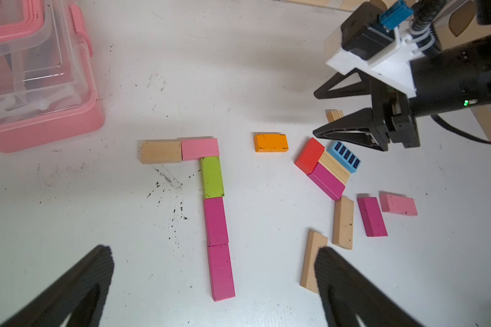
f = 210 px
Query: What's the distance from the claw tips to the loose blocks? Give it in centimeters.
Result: 32 centimeters
